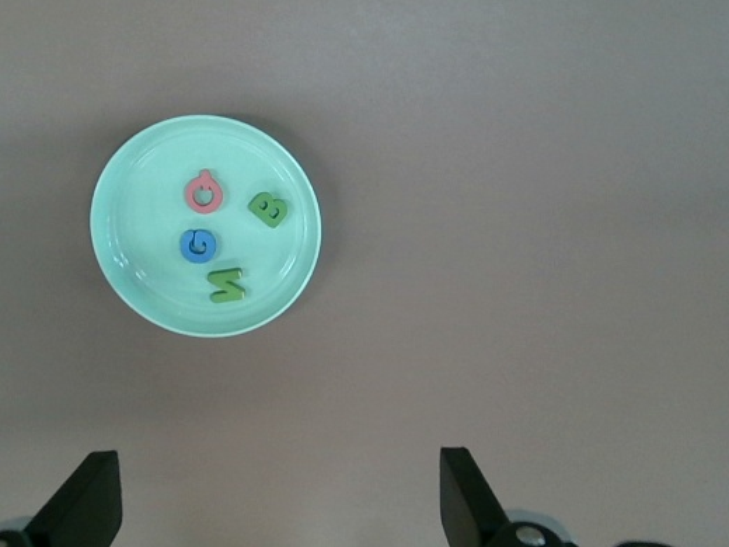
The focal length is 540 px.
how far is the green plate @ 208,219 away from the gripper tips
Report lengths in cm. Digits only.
35.0

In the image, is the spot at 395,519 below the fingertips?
yes

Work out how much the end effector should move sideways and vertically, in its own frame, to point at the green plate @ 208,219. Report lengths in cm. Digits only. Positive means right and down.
[-8.3, -5.8]

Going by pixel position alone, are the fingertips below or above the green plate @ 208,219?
below

